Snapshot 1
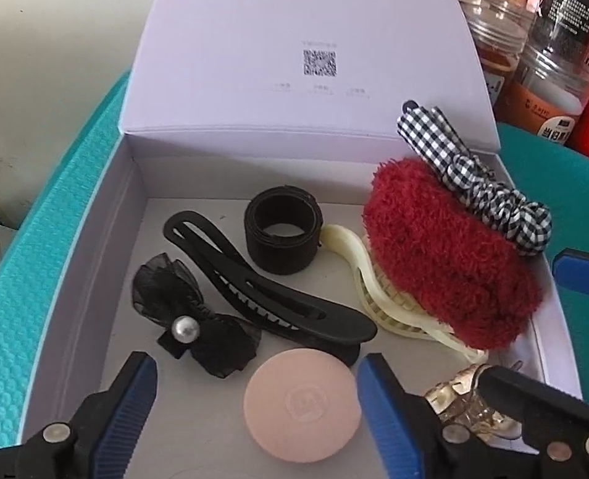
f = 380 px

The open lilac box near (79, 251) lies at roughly 15.0 centimeters from the camera.
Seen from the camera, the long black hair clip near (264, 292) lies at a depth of 18.5 centimeters.
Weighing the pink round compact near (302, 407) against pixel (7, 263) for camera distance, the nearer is the pink round compact near (302, 407).
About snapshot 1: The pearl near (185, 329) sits 15.1 centimeters from the camera.
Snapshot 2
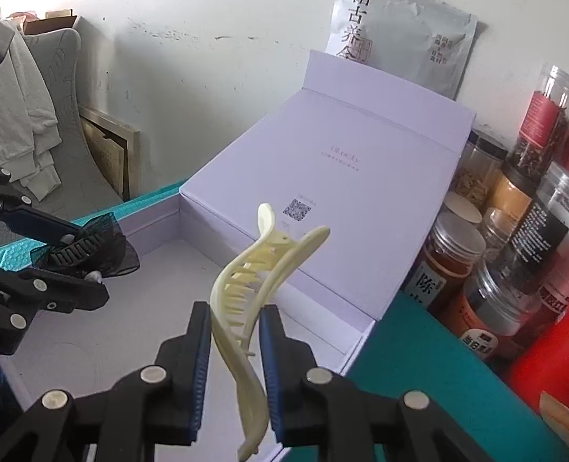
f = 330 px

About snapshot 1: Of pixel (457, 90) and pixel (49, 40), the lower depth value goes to pixel (457, 90).
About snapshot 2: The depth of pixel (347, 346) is 26.8 centimeters.
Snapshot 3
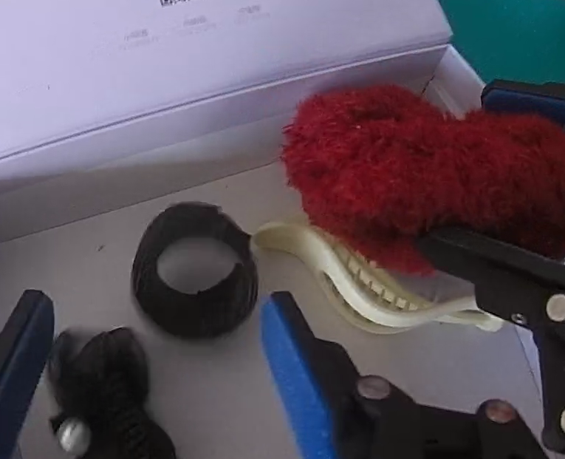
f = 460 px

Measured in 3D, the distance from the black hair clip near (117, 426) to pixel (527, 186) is 14.6 centimeters.
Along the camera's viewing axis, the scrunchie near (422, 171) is 13.1 centimeters out.
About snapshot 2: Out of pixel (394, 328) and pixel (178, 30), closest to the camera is pixel (394, 328).
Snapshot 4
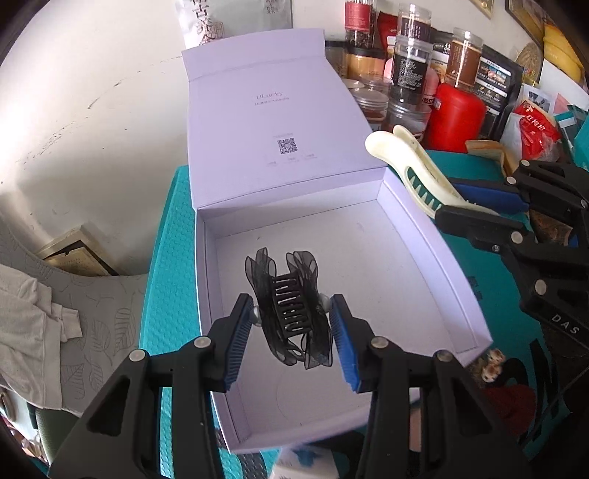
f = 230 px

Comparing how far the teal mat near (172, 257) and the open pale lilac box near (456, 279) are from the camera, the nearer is the open pale lilac box.
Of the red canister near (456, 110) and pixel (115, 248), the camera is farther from pixel (115, 248).
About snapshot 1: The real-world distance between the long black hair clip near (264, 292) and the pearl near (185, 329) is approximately 4.7 centimeters.
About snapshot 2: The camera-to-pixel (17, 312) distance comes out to 9.5 centimeters.
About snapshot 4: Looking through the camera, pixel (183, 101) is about 34.0 centimeters away.
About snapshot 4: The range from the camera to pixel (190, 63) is 24.3 centimeters.
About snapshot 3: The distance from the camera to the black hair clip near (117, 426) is 12.7 centimeters.
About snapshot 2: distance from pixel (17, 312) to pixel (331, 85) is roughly 40.8 centimeters
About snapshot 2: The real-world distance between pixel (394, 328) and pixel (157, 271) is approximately 23.5 centimeters.
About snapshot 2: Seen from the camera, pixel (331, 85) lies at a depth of 39.1 centimeters.
